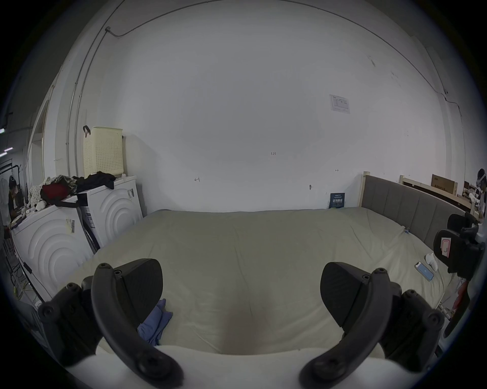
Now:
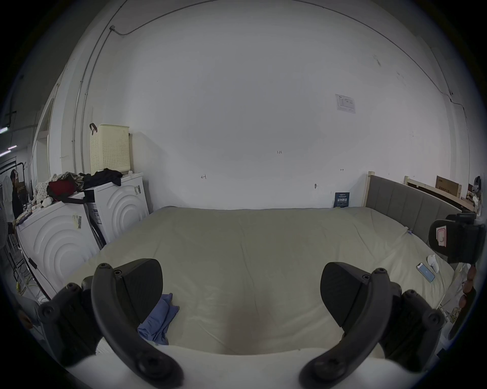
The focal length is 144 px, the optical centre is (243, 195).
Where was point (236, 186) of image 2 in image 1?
[230, 188]
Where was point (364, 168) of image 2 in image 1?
[359, 168]
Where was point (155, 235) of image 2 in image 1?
[148, 239]
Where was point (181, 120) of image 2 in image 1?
[175, 122]
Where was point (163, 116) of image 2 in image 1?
[156, 118]
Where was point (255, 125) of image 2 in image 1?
[248, 127]
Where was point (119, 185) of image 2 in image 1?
[112, 188]
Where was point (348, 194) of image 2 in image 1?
[343, 194]
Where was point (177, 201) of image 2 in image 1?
[171, 204]
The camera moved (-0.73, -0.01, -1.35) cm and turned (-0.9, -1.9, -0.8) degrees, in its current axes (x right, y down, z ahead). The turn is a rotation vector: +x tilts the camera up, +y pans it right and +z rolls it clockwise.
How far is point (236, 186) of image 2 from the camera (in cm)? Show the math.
Match in image 1: (230, 188)
Lens distortion: small
Corrected for the turn = (230, 188) rotated by (0.9, 1.9, 0.8) degrees = (235, 186)
Parallax in x = 235 - 236 = -1 px, too small to triangulate
Depth by eye: about 120.7 cm
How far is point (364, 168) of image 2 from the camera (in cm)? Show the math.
Match in image 1: (359, 168)
Lens distortion: too large to triangulate
Depth by eye: about 107.9 cm
